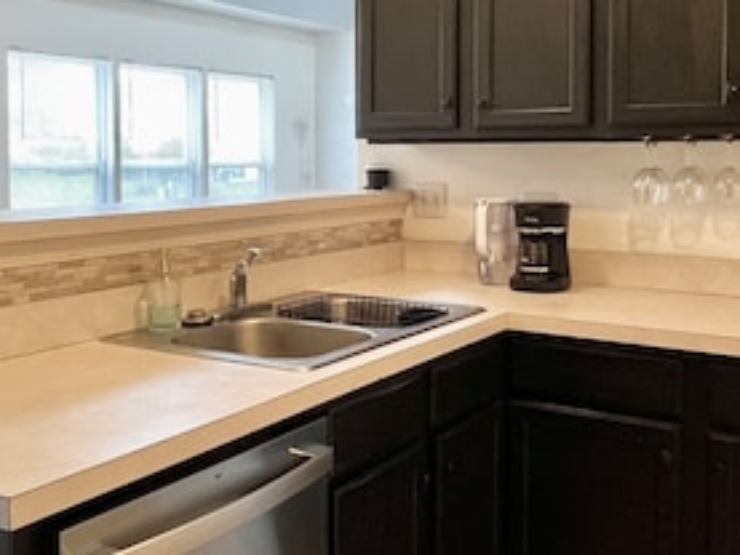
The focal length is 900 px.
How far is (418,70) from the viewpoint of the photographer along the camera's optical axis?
276 centimetres

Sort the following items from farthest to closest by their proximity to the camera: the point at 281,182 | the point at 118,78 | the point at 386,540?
the point at 281,182 > the point at 118,78 > the point at 386,540

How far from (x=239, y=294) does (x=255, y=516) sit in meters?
0.84

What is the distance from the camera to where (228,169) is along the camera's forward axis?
7.45 meters

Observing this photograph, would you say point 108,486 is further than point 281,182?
No

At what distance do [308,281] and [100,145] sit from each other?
3.96m

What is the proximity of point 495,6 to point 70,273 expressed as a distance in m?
1.45

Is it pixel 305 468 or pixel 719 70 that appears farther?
pixel 719 70

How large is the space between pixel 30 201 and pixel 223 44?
219 centimetres

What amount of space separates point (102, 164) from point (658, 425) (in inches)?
189

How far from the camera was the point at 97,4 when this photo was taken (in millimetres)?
5799

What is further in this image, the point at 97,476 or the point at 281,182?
the point at 281,182

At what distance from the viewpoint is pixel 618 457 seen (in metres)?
2.28

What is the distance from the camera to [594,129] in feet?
8.28

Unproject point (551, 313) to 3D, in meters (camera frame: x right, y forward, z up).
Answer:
(0.45, 2.36, -0.08)

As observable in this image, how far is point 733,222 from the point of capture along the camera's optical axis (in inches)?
105

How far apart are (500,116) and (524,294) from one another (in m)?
0.52

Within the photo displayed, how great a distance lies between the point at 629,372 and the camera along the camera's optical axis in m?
2.24

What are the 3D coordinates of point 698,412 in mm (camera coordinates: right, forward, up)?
(732, 2176, -293)

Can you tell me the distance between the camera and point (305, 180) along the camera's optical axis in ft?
27.9

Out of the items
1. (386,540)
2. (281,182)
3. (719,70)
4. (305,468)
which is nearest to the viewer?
(305,468)

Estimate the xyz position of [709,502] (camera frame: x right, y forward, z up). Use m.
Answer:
(0.75, 2.19, -0.49)

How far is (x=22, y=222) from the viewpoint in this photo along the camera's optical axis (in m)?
1.75
